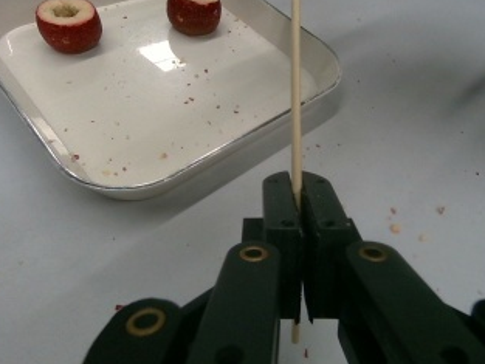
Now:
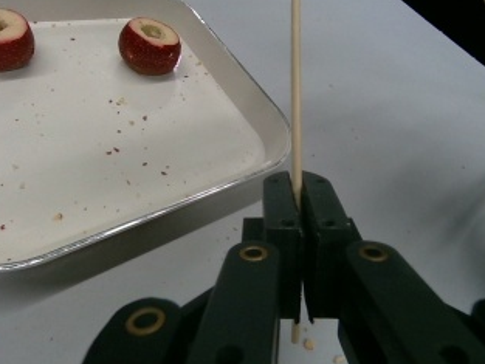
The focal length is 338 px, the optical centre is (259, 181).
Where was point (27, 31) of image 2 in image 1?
[95, 12]
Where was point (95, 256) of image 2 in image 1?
[200, 182]
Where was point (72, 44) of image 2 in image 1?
[125, 21]
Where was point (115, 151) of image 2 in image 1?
[190, 100]
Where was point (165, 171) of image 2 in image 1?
[236, 109]
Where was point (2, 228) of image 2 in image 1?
[124, 169]
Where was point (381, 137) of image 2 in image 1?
[418, 56]
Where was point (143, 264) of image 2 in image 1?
[240, 183]
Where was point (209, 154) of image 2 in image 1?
[269, 91]
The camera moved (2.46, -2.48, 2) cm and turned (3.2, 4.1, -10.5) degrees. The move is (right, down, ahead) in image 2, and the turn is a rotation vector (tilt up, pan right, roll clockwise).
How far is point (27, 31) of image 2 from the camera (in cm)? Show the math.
Same point in image 1: (95, 12)
Lens distortion: small
Without the rotation = (95, 12) rotated by (-3.2, -4.1, 10.5) degrees = (102, 1)
Shift in x = 102 - 27 = 75 px
Pixels from centre = 102 - 259 = -157 px
Depth = (focal length * move right - pixels from centre * move ahead) / shift = (338 * 2.46 - (-157) * 2) / 75 = (831.48 - (-314)) / 75 = 1145.48 / 75 = 15.3 cm
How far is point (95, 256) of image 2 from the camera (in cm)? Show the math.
Same point in image 1: (200, 182)
Lens distortion: small
Without the rotation = (200, 182) rotated by (-3.2, -4.1, 10.5) degrees = (174, 188)
Shift in x = 174 - 95 = 79 px
Pixels from centre = 174 - 259 = -85 px
Depth = (focal length * move right - pixels from centre * move ahead) / shift = (338 * 2.46 - (-85) * 2) / 79 = (831.48 - (-170)) / 79 = 1001.48 / 79 = 12.7 cm
